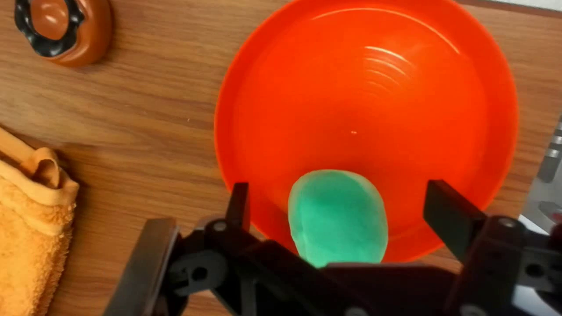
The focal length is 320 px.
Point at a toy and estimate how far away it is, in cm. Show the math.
Location: (338, 219)
Edges: (288, 221), (384, 214)
Size in the image = sqrt((384 - 288)**2 + (221 - 214)**2) = 96 px
Physical size ~ 5.7 cm
Depth = focal length * physical size / size in the image = 320 * 5.7 / 96 = 19.0 cm
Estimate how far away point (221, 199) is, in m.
0.246
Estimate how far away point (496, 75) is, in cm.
19.7
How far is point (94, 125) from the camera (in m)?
0.244
